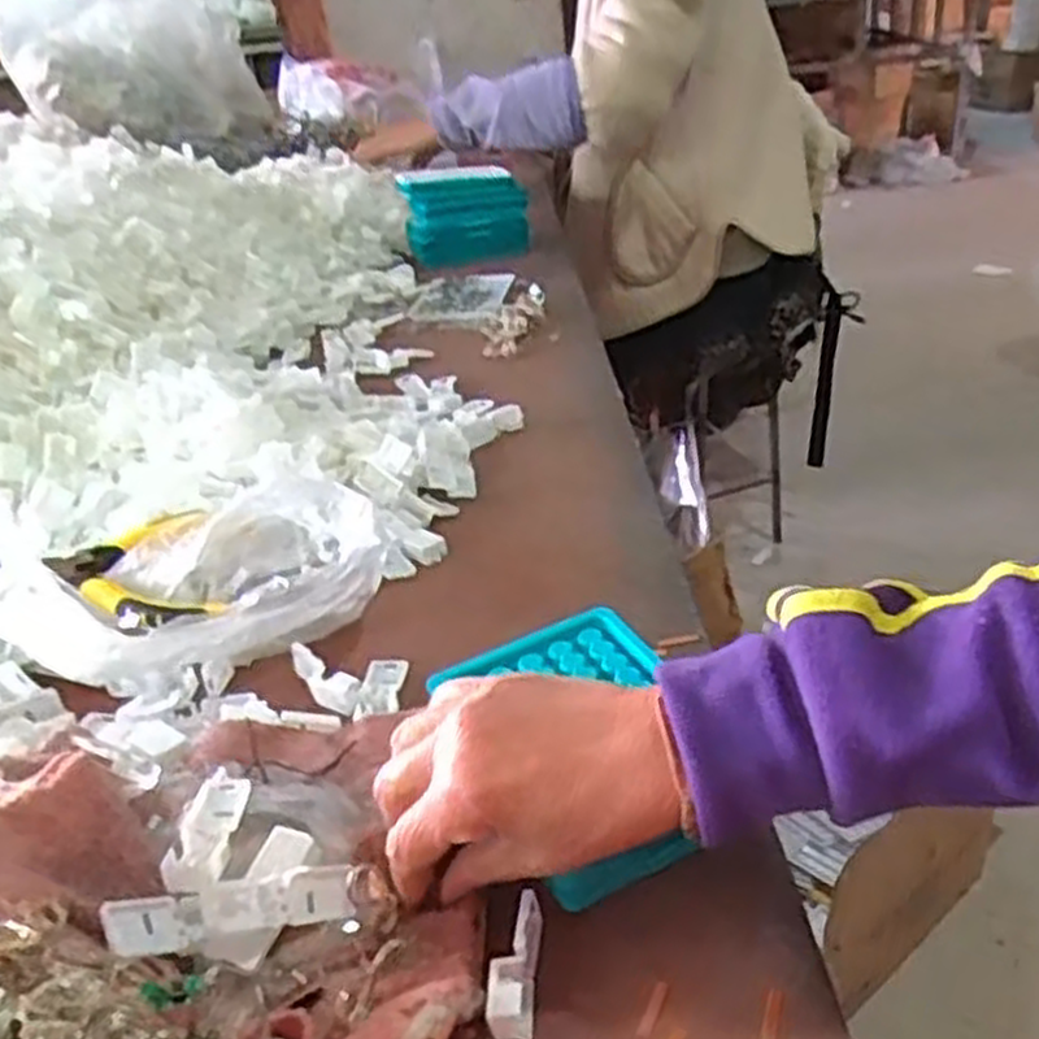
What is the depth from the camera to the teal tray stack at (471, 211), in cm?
122.1
